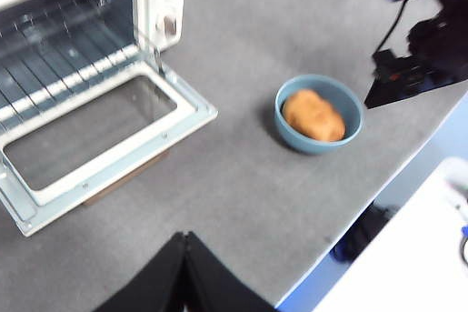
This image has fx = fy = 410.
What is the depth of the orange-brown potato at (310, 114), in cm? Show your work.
Physical size ~ 8.9 cm
Opposite edges: (288, 98), (341, 138)
Size in pixels = sqrt((341 - 288)**2 + (138 - 98)**2) = 66 px
Distance from the camera = focal length * physical size / size in pixels = 410 * 8.9 / 66 = 55.3 cm
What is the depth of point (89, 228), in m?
0.506
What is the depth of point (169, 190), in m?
0.542
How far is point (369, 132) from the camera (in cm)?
62.0
